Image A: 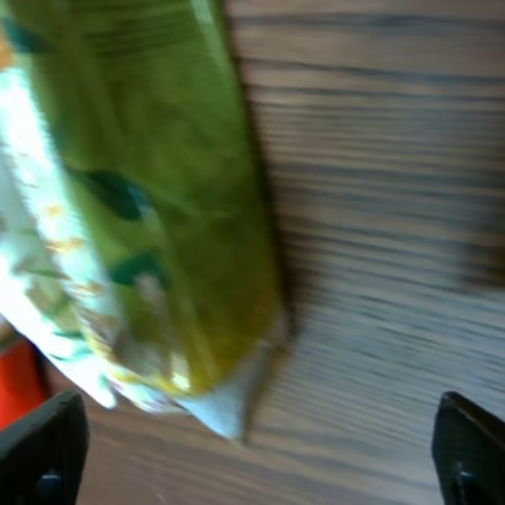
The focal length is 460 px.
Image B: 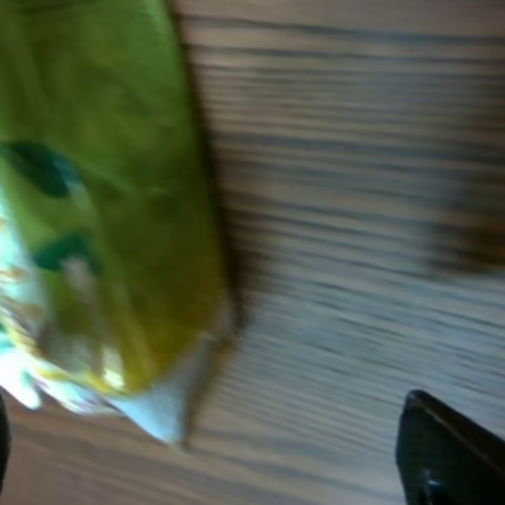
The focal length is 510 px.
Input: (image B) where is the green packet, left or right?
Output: left
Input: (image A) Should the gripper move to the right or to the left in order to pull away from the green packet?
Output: right
